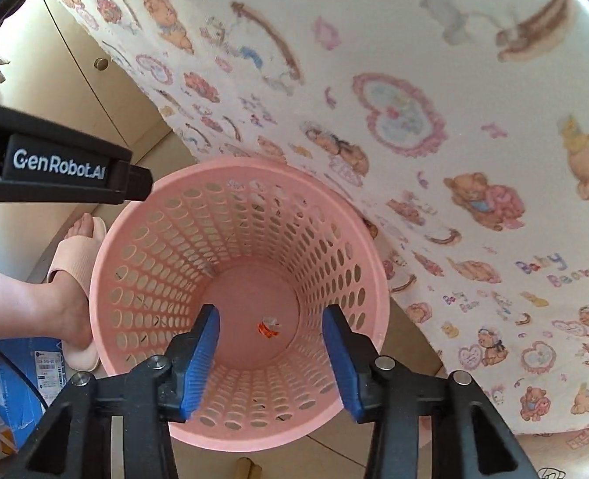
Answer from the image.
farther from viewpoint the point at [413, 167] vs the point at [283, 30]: The point at [413, 167].
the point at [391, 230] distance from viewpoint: 8 in.
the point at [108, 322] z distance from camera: 7 in.
